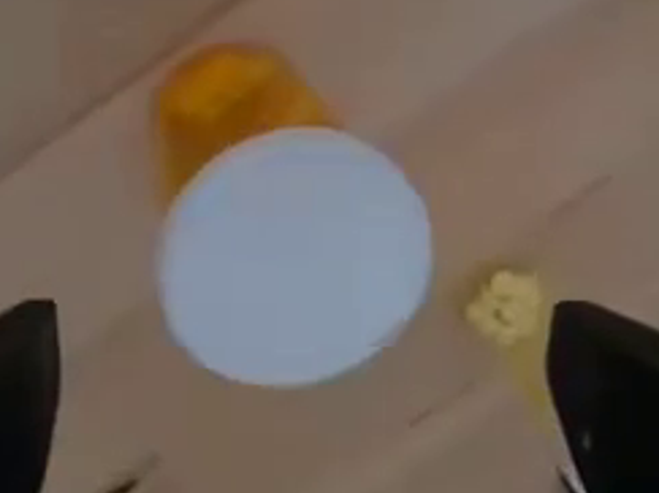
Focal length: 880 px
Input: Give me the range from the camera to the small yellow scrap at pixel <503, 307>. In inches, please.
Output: roughly 9.3 inches
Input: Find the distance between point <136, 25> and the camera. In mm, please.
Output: roughly 181 millimetres
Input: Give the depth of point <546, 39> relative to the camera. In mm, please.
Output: roughly 209 millimetres
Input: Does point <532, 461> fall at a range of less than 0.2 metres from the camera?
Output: no
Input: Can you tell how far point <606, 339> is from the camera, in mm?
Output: roughly 98 millimetres
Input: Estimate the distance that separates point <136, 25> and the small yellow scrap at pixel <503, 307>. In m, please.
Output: roughly 0.120 metres
